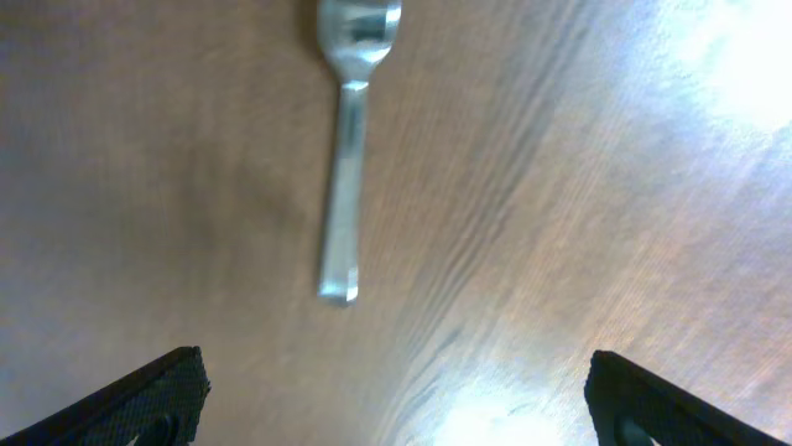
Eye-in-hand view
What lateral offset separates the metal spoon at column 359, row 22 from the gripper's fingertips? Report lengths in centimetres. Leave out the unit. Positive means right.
-1.4
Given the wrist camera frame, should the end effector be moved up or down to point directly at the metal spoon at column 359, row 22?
up
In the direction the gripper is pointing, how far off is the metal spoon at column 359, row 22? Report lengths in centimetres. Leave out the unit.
10.6
